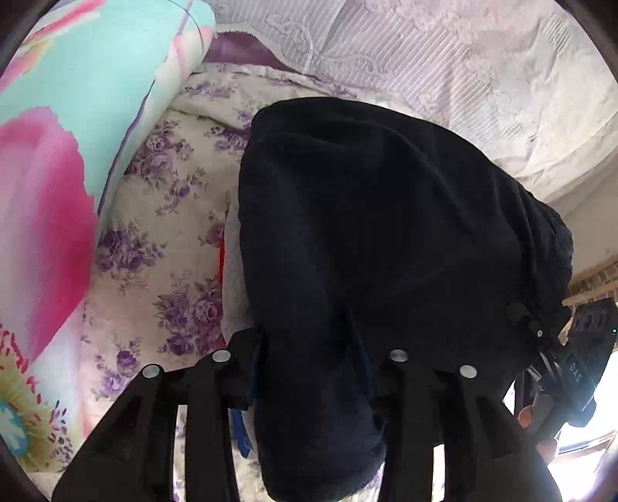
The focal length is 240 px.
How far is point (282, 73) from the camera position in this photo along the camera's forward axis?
0.228 metres

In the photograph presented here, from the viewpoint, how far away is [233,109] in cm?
21.0

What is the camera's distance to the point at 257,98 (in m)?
0.219

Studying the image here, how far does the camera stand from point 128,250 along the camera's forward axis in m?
0.146

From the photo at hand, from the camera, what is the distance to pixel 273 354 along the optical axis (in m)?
0.095

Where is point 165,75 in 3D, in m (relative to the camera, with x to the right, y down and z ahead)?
(-0.121, -0.153, 0.132)

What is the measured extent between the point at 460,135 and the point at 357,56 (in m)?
0.185

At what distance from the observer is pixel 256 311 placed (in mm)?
105

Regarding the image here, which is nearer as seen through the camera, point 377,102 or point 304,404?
point 304,404

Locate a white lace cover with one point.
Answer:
(425,58)

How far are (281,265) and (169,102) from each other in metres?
0.216

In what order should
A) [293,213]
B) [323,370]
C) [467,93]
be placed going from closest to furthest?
1. [323,370]
2. [293,213]
3. [467,93]

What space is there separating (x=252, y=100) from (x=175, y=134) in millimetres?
93

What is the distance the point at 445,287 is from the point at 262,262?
0.366 feet

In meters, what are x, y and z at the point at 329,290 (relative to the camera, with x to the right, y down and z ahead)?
(0.012, 0.019, 0.121)

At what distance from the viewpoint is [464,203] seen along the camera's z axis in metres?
0.137

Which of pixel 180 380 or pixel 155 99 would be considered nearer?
pixel 180 380

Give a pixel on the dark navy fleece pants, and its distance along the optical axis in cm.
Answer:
(367, 239), 13.5 cm

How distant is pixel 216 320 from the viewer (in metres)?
0.171
